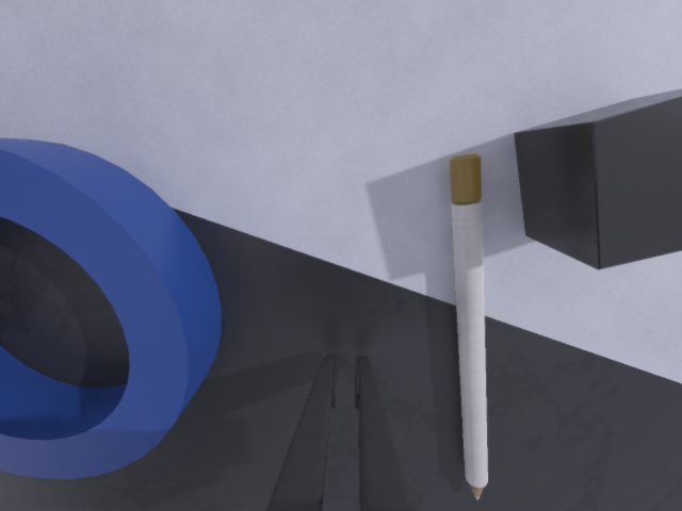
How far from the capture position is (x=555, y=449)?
127 mm

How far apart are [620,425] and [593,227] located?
105 mm

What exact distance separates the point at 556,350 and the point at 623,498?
0.274 ft

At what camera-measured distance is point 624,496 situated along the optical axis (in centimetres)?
13.3

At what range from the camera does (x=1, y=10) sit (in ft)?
0.283

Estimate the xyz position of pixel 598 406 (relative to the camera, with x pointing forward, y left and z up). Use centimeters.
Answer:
(11.9, -9.8, -5.7)

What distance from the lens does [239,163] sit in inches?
3.80

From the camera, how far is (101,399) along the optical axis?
4.63 inches

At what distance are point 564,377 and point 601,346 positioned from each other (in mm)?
17

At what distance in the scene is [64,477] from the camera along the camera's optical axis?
10.7cm

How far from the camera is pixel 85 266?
3.26 inches

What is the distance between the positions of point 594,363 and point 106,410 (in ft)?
0.571

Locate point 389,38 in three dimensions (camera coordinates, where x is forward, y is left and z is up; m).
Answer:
(0.085, -0.013, 0.059)

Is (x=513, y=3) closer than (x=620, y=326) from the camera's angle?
Yes

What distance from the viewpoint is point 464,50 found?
0.085m
